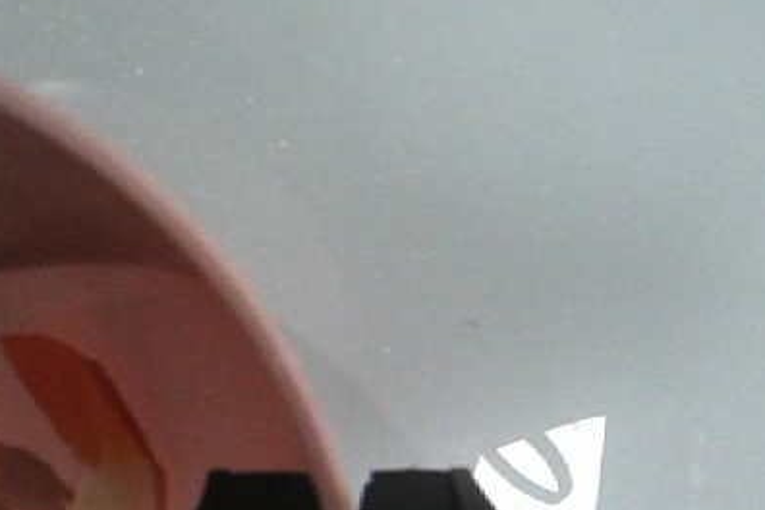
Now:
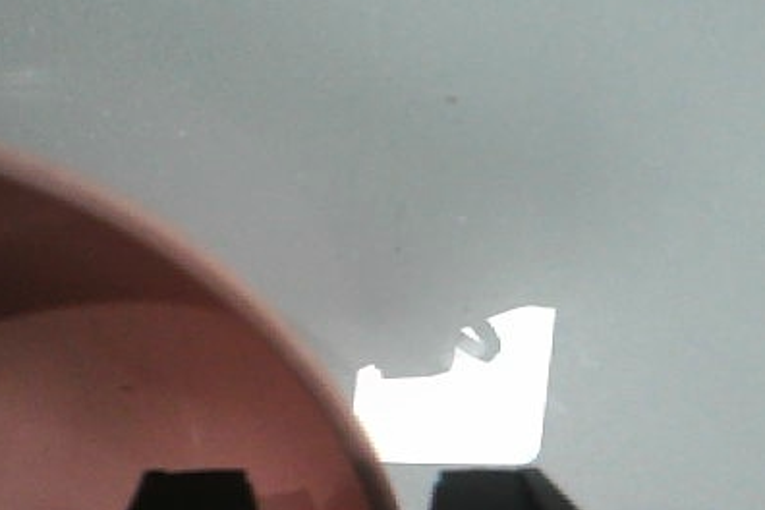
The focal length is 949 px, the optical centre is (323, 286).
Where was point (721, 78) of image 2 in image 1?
[741, 309]
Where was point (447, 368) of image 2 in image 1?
out of view
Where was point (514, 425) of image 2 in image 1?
out of view
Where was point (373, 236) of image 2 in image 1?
[384, 449]
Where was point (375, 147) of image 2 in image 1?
[389, 361]
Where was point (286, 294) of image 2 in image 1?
hidden
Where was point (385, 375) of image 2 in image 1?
out of view
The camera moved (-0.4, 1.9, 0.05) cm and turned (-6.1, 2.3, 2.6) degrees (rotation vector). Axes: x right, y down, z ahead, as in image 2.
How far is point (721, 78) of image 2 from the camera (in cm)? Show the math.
Match in image 1: (741, 309)
Lens distortion: small
Without the rotation = (741, 309) rotated by (6.1, -2.3, -2.6) degrees = (696, 190)
Disparity in y = 190 − 78 = 112 px
Pixels from centre = 190 − 286 = -96 px
Depth = (focal length × move down − pixels from centre × move ahead) ÷ disparity = (949 × 1.9 − (-96) × 0.05) ÷ 112 = (1803.1 − (-4.8)) ÷ 112 = 1807.9 ÷ 112 = 16.1 cm
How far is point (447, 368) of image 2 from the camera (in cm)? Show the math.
Match in image 1: out of view, so can't triangulate
Depth by eye ≈ 17.4 cm
